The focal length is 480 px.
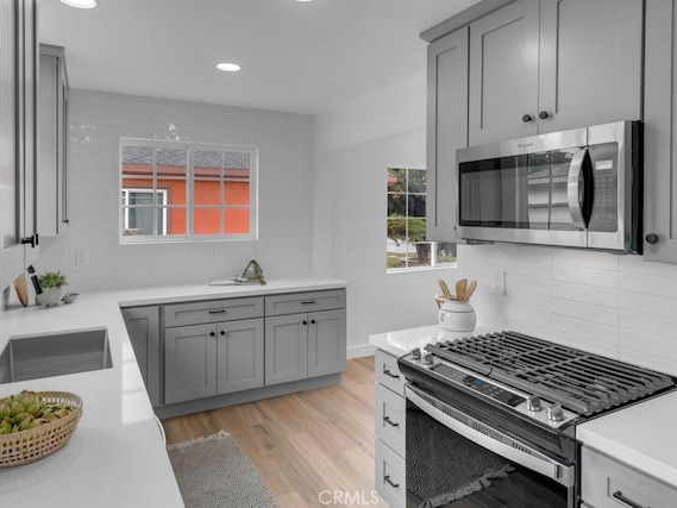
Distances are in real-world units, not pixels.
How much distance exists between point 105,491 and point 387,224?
163 inches

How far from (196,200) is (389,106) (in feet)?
6.12

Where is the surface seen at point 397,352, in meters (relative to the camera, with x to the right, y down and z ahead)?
(0.27, 0.44, 2.13)

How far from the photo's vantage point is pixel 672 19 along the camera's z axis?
143 cm

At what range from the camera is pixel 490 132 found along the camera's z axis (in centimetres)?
208

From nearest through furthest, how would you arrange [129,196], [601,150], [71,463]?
[71,463] < [601,150] < [129,196]

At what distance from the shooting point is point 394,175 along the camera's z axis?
197 inches

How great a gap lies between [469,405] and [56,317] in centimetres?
238

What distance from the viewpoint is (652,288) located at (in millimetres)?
1753

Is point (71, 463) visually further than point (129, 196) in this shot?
No

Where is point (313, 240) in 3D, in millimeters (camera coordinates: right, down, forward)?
(-240, -125, 4554)

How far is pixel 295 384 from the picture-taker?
13.0 feet

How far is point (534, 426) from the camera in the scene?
4.62ft

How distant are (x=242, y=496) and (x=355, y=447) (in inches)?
31.2

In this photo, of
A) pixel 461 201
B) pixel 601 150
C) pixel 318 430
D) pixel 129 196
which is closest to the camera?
pixel 601 150

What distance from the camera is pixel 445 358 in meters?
1.93

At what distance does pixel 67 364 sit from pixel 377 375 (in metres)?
1.56

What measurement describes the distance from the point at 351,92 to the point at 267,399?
248 cm

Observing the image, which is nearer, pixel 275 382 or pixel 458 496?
pixel 458 496

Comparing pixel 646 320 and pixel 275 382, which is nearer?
pixel 646 320

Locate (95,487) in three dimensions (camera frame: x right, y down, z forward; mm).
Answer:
(-542, 521, 1060)

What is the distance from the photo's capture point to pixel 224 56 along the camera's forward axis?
2.76 m

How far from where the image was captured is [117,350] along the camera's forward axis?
210 centimetres
